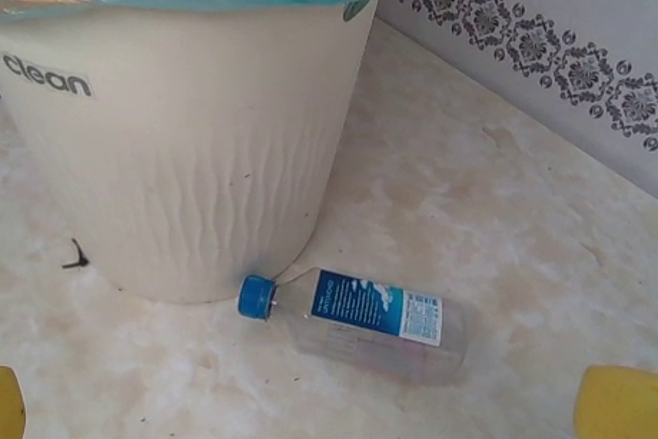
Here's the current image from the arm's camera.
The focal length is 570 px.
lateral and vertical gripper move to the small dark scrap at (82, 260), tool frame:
left: 0.176 m and down: 0.186 m
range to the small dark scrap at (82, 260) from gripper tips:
0.408 m
